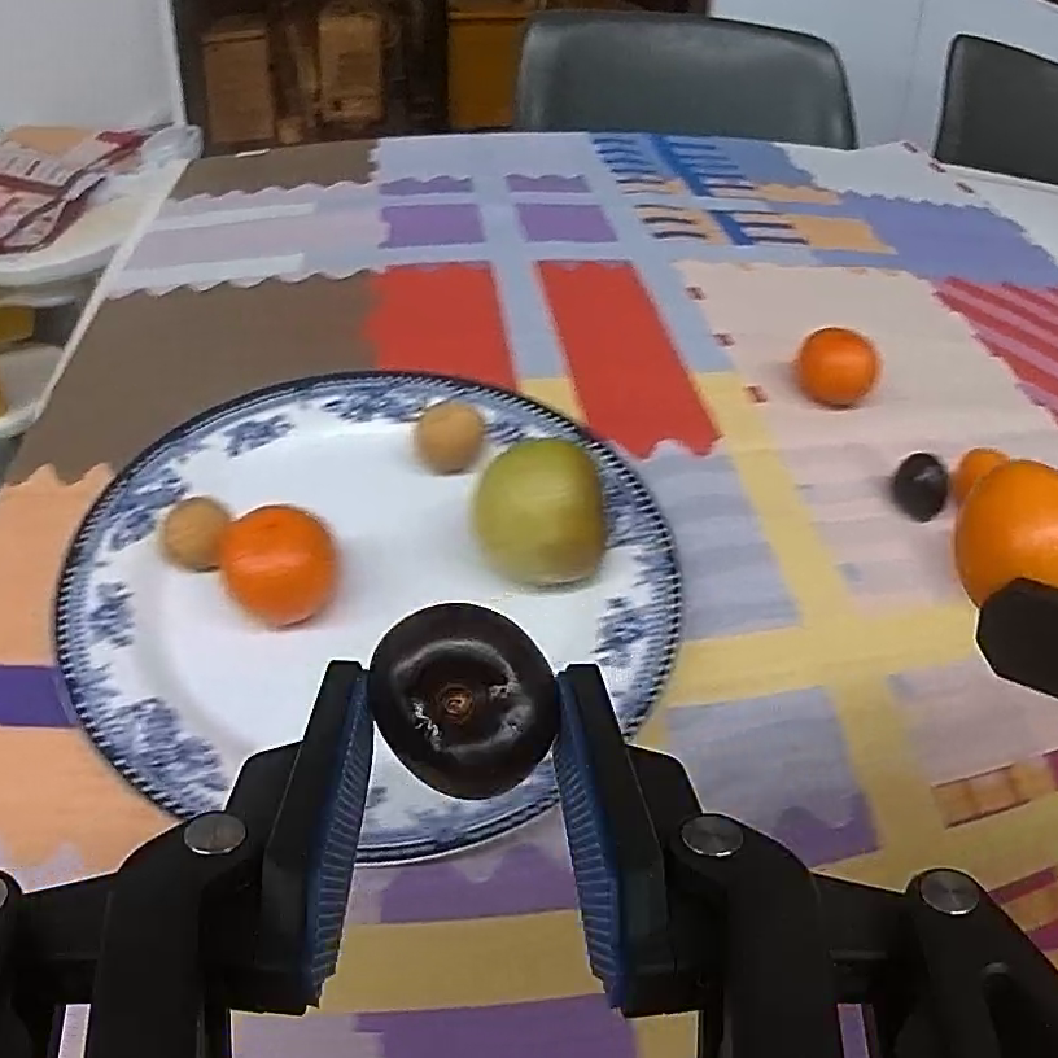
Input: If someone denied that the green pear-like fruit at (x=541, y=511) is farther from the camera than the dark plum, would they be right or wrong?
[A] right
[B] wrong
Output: [B] wrong
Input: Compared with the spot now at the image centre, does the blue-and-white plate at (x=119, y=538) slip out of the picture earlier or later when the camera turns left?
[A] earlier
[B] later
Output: [B] later
